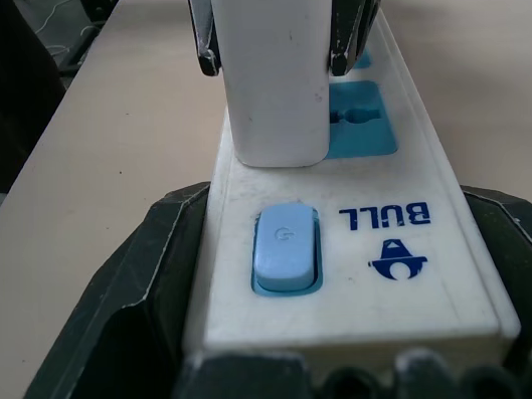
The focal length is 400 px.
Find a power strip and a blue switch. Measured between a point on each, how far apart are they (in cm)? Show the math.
Power strip: at (356, 208), depth ≈ 8.1 cm
Blue switch: at (284, 248), depth ≈ 7.2 cm
Offset across the image ≈ 1.6 cm
Depth offset = 8.1 − 7.2 = 0.9 cm
Straight-line distance = √(offset across the image² + depth offset²) = √(1.6² + 0.9²) = 1.8 cm
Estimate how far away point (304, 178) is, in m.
0.088
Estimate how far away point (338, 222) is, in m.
0.079
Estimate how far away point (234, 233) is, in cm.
7.8
